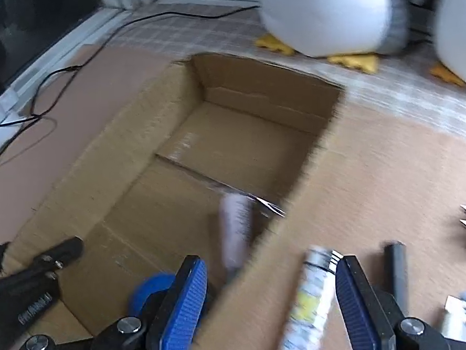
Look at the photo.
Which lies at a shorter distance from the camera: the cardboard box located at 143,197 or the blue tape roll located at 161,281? blue tape roll
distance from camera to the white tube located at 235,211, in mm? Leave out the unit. 226
